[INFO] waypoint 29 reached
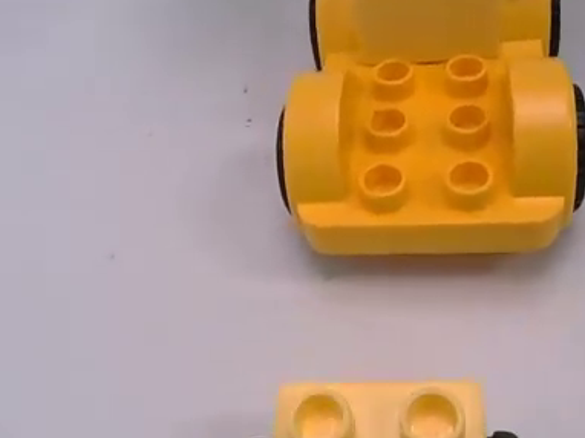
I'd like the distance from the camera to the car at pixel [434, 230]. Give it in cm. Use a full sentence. Judging by eye, the car at pixel [434, 230] is 11.1 centimeters from the camera.
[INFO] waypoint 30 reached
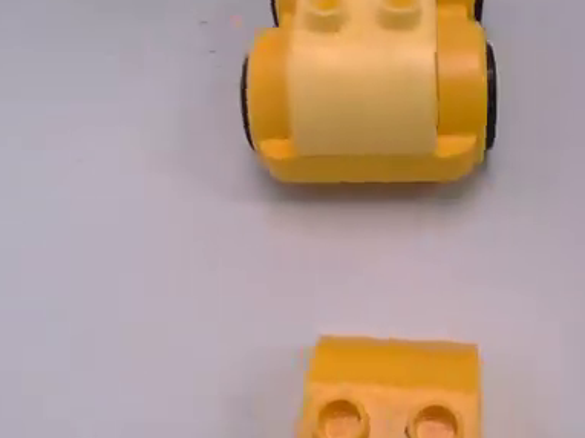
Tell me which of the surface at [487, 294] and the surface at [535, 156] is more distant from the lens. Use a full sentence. Checking the surface at [487, 294] against the surface at [535, 156], the farther from the camera turns out to be the surface at [535, 156].
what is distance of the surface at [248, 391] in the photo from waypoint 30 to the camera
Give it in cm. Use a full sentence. The depth of the surface at [248, 391] in the photo from waypoint 30 is 13.0 centimeters.
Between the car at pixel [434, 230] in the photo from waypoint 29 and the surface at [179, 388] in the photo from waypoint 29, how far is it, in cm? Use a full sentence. The 3D distance between the surface at [179, 388] in the photo from waypoint 29 and the car at pixel [434, 230] in the photo from waypoint 29 comes to 5.9 centimeters.
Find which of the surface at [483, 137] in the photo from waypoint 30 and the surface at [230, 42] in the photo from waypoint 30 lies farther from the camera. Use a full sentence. Out of the surface at [483, 137] in the photo from waypoint 30 and the surface at [230, 42] in the photo from waypoint 30, the one further from the camera is the surface at [230, 42] in the photo from waypoint 30.
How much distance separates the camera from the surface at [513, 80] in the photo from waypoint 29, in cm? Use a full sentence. The range from the camera to the surface at [513, 80] in the photo from waypoint 29 is 11.0 centimeters.
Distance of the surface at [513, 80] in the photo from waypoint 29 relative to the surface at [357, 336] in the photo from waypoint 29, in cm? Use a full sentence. The surface at [513, 80] in the photo from waypoint 29 lies at a distance from the surface at [357, 336] in the photo from waypoint 29 of about 5.8 centimeters.
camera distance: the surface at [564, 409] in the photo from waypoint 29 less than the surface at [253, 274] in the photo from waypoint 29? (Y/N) Y.
